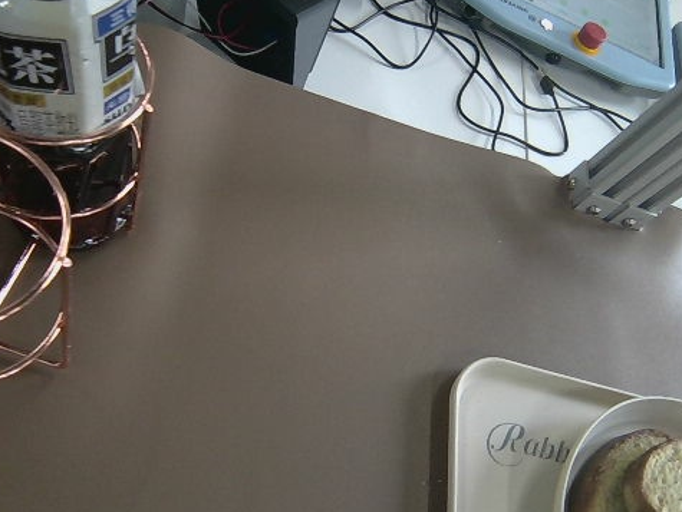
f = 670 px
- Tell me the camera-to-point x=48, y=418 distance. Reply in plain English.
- Point x=48, y=418 is at a depth of 0.318 meters.
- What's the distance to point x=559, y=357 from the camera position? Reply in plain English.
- Along the camera's viewing axis, point x=559, y=357 is 0.451 meters out.
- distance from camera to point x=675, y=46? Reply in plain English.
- In this image, the depth of point x=675, y=46 is roughly 0.821 meters.
